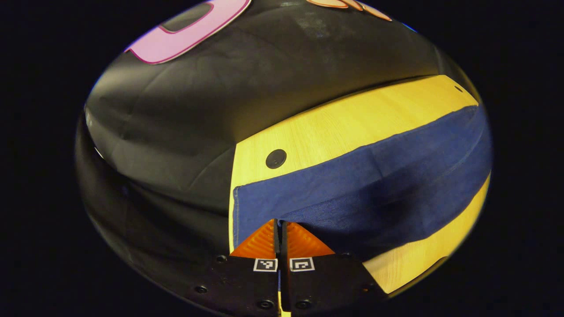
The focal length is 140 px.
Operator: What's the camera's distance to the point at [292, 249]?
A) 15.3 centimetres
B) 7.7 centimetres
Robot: B) 7.7 centimetres
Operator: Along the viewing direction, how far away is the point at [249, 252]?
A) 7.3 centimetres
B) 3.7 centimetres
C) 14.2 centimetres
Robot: A) 7.3 centimetres
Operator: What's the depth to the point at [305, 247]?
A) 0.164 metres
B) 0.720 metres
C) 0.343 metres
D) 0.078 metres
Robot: D) 0.078 metres
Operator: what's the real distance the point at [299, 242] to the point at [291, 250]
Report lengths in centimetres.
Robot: 1.2 centimetres
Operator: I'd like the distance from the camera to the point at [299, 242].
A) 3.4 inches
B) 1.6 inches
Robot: A) 3.4 inches
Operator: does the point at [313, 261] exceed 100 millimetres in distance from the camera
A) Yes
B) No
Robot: B) No
